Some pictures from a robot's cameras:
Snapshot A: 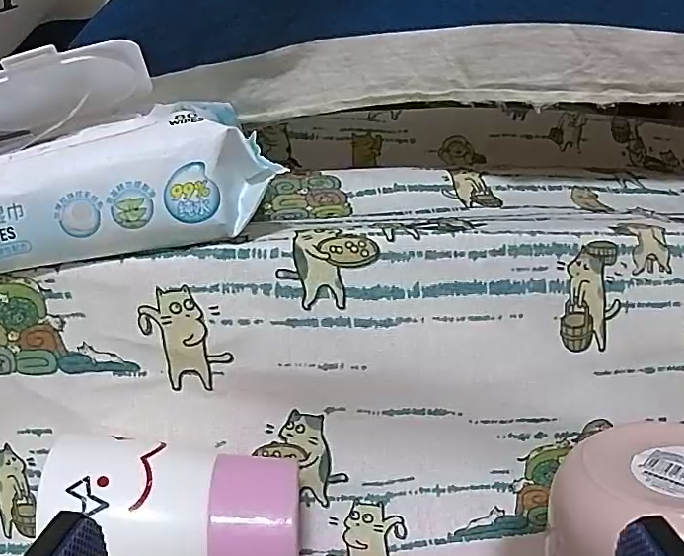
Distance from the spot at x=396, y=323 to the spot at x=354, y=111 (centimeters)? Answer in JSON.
{"estimate_cm": 18.6}
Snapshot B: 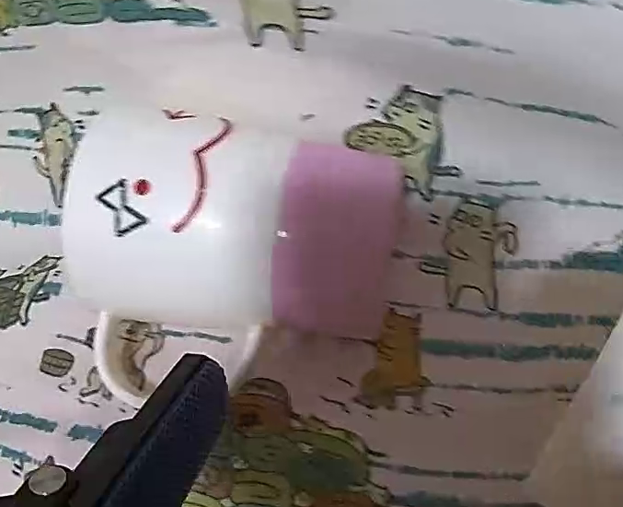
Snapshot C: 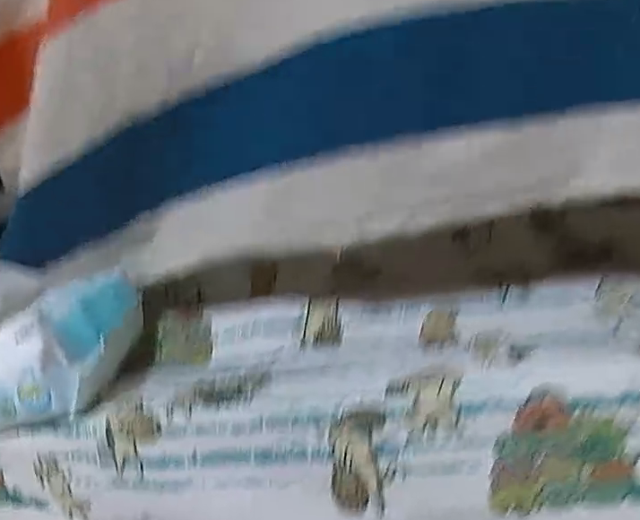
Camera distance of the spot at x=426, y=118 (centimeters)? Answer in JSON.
{"estimate_cm": 26.9}
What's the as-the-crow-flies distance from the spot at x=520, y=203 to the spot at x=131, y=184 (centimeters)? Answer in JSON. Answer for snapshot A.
{"estimate_cm": 22.8}
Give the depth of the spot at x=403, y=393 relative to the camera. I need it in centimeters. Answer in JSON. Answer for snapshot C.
{"estimate_cm": 25.4}
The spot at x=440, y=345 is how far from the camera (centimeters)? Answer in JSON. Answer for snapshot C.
{"estimate_cm": 30.2}
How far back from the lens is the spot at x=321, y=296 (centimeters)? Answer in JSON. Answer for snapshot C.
{"estimate_cm": 38.8}
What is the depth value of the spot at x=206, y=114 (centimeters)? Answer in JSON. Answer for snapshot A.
{"estimate_cm": 27.7}
